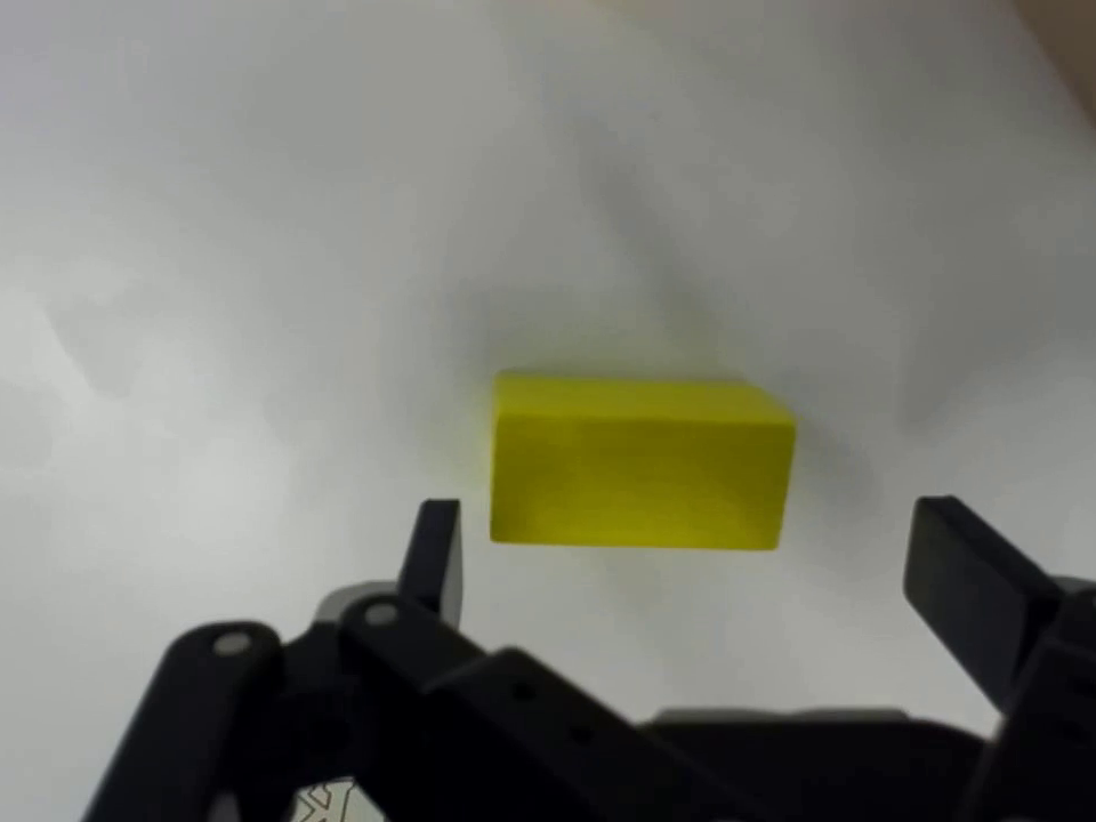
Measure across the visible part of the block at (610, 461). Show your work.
Physical size ~ 5.9 cm
Opposite edges: (491, 457), (790, 469)
Size in the image = sqrt((790 - 491)**2 + (469 - 457)**2) = 299 px
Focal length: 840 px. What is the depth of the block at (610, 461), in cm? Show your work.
Depth = focal length * physical size / size in the image = 840 * 5.9 / 299 = 16.6 cm
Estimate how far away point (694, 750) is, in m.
0.088
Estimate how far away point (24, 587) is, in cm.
19.5
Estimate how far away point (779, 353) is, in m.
0.189
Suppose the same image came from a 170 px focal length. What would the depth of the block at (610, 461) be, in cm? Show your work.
Depth = focal length * physical size / size in the image = 170 * 5.9 / 299 = 3.4 cm
